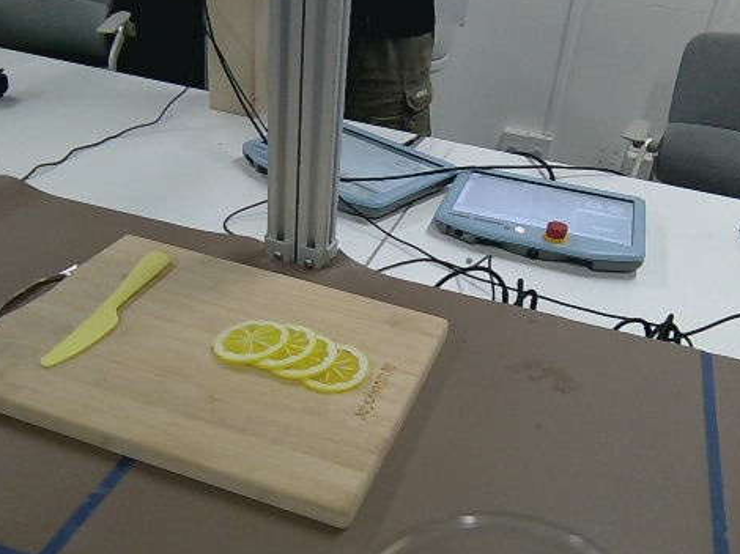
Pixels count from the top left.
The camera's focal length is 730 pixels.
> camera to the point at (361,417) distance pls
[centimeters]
52.5 cm
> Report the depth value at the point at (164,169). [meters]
1.159 m
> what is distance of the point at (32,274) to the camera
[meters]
0.686 m
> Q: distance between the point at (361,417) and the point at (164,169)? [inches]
29.7 in
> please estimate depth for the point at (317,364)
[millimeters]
562 mm
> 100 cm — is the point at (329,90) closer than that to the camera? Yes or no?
yes
